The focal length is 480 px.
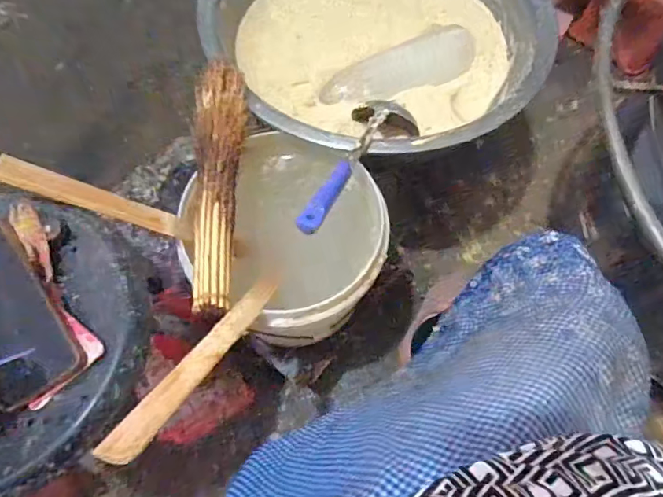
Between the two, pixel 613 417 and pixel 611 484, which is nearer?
pixel 611 484

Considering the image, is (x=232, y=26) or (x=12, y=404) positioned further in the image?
(x=232, y=26)

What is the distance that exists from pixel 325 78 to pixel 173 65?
0.65m

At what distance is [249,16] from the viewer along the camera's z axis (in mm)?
824

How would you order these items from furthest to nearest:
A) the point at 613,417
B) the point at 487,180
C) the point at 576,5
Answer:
the point at 576,5, the point at 487,180, the point at 613,417

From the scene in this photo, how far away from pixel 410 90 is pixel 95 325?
1.985 ft

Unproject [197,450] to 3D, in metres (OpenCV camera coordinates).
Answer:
(-0.236, 0.361, 0.868)

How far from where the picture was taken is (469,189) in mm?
1067

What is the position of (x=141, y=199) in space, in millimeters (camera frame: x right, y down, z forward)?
(-342, -89, 890)

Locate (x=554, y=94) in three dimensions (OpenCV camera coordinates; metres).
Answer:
(0.584, -0.403, 1.216)

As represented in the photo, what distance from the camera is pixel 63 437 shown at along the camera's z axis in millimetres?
413

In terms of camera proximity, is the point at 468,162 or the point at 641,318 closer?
the point at 641,318

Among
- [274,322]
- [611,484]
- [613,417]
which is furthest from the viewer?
[274,322]

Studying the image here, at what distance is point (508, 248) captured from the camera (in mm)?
655

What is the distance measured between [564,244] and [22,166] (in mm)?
602

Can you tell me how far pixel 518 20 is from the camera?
801mm

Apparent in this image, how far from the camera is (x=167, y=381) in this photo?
391mm

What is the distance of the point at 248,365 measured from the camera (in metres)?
0.90

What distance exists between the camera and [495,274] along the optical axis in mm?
632

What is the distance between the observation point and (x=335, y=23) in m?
0.83

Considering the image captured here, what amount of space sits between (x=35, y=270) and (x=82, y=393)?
12.2 cm

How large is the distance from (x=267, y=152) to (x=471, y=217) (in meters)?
0.56

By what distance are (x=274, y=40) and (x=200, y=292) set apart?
49.7 centimetres
